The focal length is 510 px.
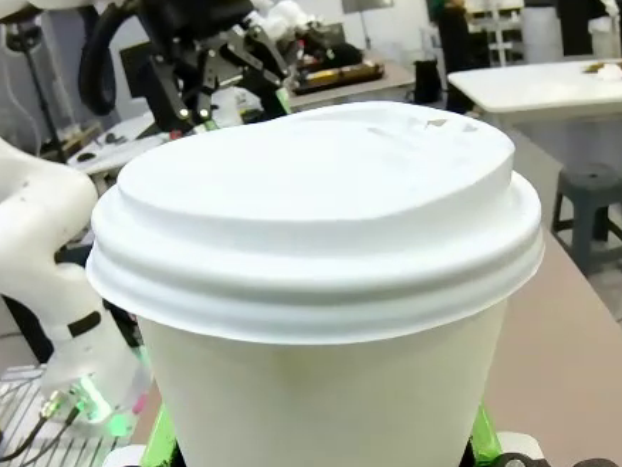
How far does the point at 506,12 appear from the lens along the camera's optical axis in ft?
15.097

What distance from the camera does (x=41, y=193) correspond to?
0.693m

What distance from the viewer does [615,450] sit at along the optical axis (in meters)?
0.397

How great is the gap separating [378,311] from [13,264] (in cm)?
71.5

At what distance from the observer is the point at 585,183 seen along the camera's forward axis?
1936 mm

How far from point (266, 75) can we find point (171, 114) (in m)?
0.111

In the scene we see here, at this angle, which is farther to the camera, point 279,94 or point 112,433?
point 112,433

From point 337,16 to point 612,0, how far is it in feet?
10.660

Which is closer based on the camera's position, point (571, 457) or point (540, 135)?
point (571, 457)

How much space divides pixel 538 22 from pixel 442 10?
992 mm

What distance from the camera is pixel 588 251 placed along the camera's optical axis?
2022 mm

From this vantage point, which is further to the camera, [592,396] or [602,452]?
[592,396]

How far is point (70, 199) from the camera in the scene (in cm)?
73.6

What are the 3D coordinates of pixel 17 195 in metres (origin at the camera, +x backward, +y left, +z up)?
(-0.672, 0.426, 0.061)

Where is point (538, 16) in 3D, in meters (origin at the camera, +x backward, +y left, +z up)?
(-4.114, -2.069, 1.988)

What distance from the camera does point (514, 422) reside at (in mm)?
466

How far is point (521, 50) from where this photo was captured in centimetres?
455.2

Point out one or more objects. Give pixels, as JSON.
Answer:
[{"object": "tall cup", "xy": [327, 381]}]
